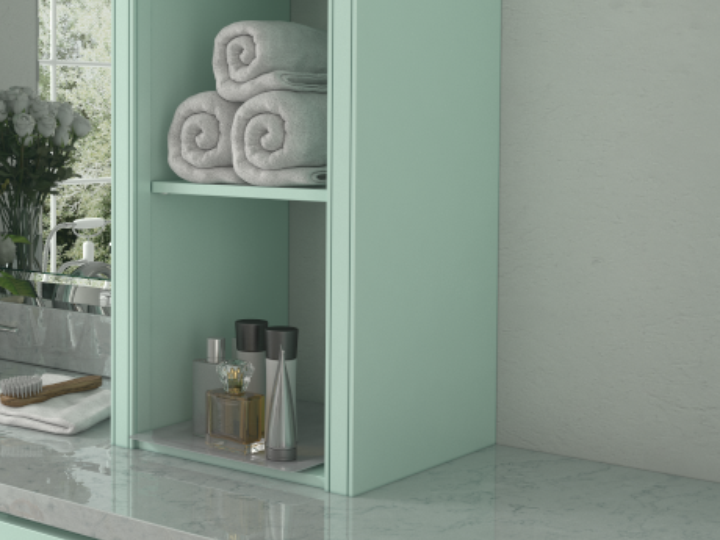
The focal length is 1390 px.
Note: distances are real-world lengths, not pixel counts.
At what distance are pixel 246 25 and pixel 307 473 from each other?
0.71 m

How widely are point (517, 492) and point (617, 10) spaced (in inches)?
30.8

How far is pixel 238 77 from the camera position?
223cm

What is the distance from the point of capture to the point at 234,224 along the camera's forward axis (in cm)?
253

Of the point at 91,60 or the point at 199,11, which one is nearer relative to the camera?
the point at 199,11

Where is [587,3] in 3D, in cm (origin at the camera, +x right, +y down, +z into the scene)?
(37, -44, 229)

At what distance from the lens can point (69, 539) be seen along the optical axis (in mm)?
2057

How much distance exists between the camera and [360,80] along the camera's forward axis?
2043 mm

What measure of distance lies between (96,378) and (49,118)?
0.67m

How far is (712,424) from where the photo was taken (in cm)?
225

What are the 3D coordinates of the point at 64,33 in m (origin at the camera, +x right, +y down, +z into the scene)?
(-0.64, -0.52, 2.97)

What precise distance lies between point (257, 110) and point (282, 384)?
0.43 m

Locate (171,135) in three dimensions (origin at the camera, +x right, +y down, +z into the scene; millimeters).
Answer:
(-314, -224, 2292)

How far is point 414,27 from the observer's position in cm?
215

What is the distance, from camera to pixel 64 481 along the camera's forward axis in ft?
7.02

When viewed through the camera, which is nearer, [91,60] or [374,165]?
[374,165]

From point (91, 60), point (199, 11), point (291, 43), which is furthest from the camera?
point (91, 60)

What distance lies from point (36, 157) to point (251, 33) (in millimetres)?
1015

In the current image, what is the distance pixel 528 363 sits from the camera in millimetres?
2417

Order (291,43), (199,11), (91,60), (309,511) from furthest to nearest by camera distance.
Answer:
(91,60) > (199,11) > (291,43) > (309,511)

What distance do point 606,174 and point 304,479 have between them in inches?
27.4

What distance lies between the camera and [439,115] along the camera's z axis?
7.33 feet

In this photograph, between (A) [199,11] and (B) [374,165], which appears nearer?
(B) [374,165]
